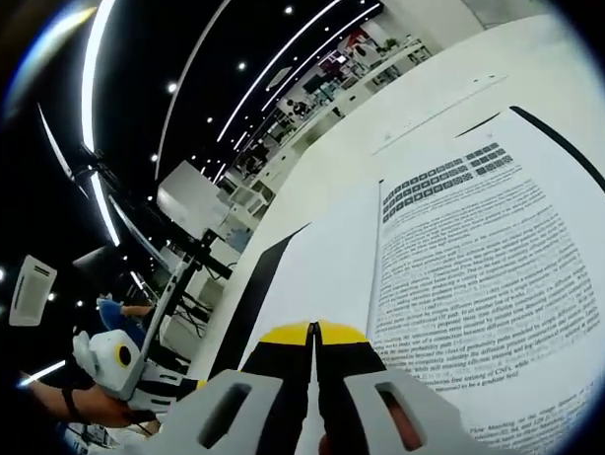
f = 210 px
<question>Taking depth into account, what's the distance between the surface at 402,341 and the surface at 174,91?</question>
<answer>3390 mm.</answer>
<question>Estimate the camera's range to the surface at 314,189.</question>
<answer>435 mm.</answer>
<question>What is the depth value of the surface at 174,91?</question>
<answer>2076 mm.</answer>
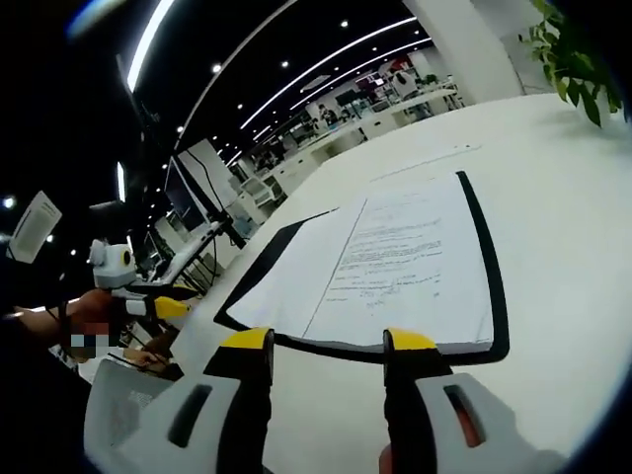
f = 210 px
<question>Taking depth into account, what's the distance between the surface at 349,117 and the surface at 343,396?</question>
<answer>5909 mm.</answer>
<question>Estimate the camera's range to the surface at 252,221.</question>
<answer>4037 mm.</answer>
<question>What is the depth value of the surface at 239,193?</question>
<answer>3493 mm.</answer>
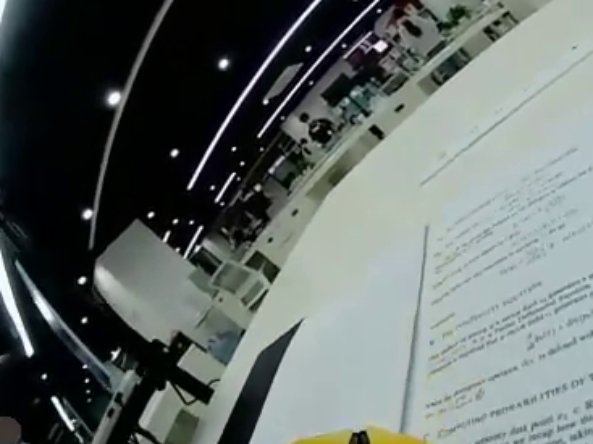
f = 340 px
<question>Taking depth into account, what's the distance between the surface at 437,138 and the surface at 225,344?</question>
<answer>3779 mm.</answer>
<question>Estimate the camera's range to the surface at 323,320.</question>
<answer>291 mm.</answer>
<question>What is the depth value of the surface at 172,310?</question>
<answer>4123 mm.</answer>
